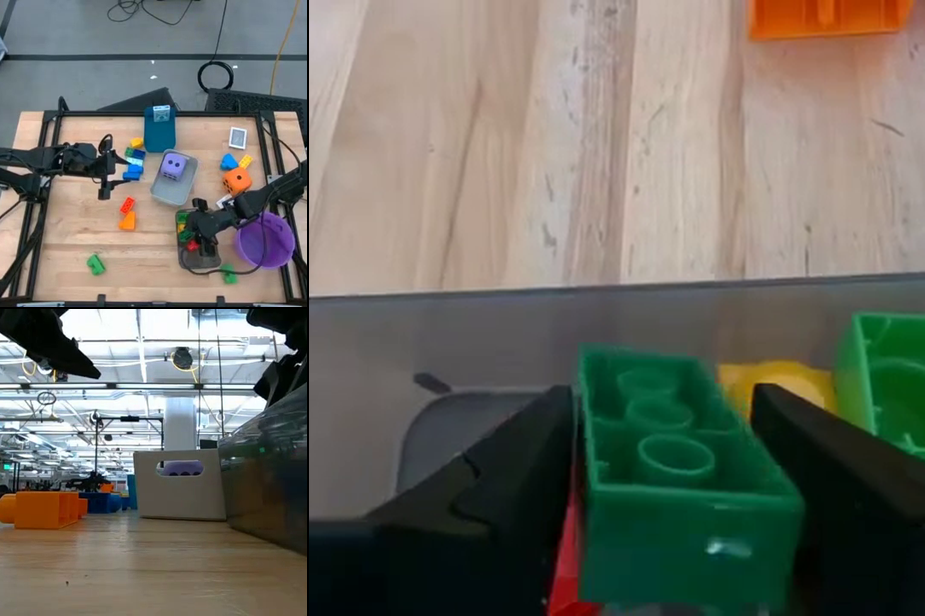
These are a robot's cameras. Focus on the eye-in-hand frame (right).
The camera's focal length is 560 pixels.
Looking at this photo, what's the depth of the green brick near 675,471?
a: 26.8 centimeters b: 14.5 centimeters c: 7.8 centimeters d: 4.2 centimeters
c
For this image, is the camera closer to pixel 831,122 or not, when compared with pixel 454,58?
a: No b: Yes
b
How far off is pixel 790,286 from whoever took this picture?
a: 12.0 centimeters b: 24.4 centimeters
a
